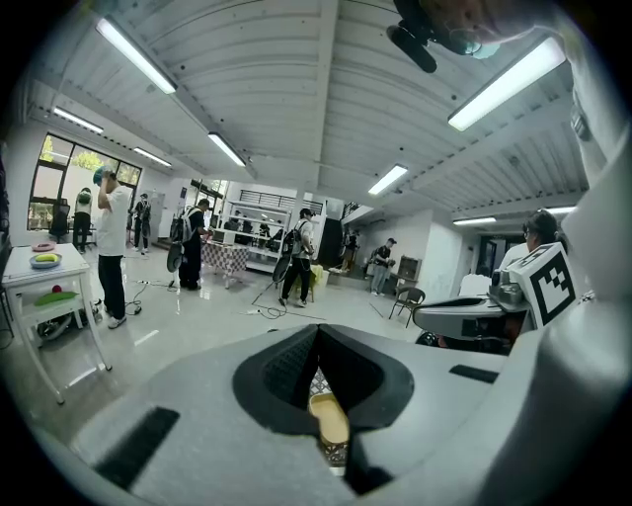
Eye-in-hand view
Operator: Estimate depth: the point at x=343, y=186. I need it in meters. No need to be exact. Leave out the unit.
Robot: 3.9
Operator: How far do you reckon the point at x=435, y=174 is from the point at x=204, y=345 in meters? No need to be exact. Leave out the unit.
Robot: 3.9
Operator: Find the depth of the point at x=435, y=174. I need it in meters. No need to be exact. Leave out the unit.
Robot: 2.0
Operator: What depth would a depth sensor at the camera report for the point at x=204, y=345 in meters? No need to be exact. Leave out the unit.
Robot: 1.1
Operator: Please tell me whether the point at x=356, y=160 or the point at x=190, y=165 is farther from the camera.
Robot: point at x=190, y=165
